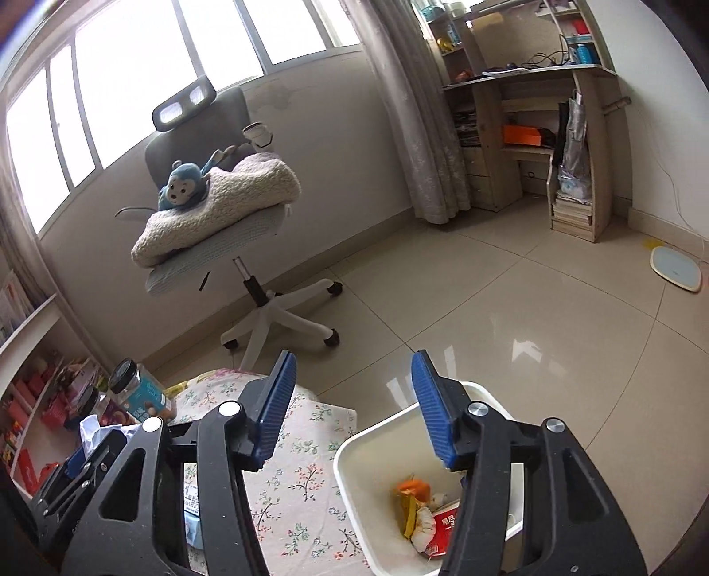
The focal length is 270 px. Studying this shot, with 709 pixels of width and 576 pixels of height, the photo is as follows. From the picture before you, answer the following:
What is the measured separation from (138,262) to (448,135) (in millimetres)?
1381

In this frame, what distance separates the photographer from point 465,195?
1.28 m

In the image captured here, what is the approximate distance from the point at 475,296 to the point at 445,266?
23.6cm

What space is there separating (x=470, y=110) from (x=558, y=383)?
4.238 ft

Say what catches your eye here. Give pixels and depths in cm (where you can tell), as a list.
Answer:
- red packet (445, 527)
- blue toy monkey (184, 186): 59.0 cm
- white bin (354, 448): 32.4 cm
- orange peel (411, 490): 37.2 cm
- office chair (235, 238): 62.8 cm

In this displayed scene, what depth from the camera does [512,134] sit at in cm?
106.4

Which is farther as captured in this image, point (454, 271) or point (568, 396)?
point (454, 271)

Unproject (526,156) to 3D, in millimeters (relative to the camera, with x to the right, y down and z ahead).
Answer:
(869, -675, 1060)

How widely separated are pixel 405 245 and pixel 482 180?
554 millimetres

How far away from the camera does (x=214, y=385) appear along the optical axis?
0.52 metres

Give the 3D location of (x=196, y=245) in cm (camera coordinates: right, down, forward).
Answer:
(-41.5, -11.5, 62.4)

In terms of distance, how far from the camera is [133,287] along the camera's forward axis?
3.467 ft

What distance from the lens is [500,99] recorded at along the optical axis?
1.04m

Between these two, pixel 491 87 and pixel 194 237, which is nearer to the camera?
pixel 194 237

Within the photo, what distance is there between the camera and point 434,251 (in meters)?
1.18

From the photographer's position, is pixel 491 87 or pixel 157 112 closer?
pixel 157 112

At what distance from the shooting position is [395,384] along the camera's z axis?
2.285 feet

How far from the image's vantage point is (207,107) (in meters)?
0.83
